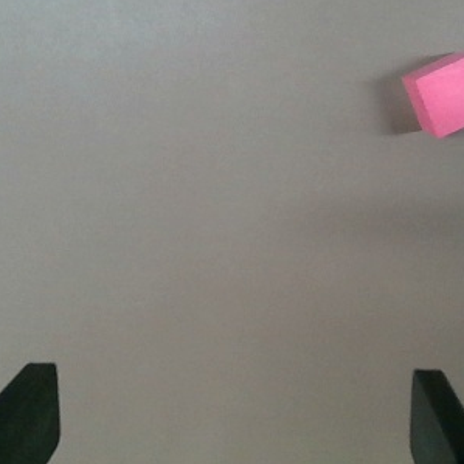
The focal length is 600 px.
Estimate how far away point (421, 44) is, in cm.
59.4
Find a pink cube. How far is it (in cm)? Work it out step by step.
Position in the image: (449, 92)
Edge pixels: (437, 61), (463, 127)
Apparent size = √((463 − 437)² + (127 − 61)²) = 71 px
Actual size ≈ 6.6 cm
Distance from the camera = focal length × actual size ÷ apparent size = 600 × 6.6 ÷ 71 = 55.8 cm
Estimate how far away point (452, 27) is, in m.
0.59
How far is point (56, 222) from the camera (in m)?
0.64
